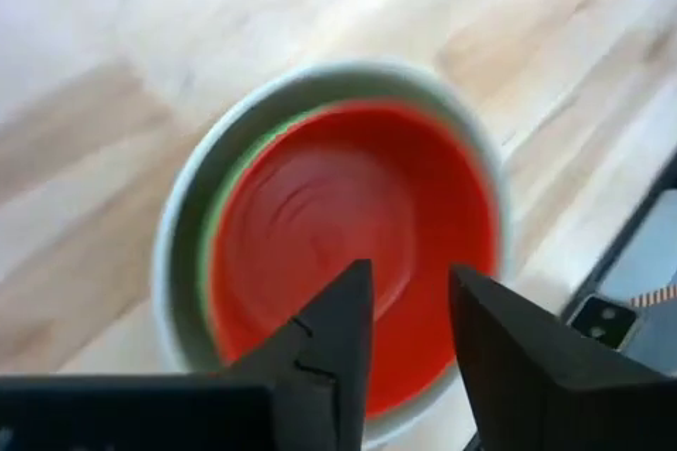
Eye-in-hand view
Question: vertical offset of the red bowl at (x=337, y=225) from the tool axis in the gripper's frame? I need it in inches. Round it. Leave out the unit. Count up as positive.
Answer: -1

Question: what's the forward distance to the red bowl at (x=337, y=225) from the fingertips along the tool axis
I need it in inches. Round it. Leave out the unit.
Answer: 4

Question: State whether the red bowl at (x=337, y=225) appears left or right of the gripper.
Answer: left

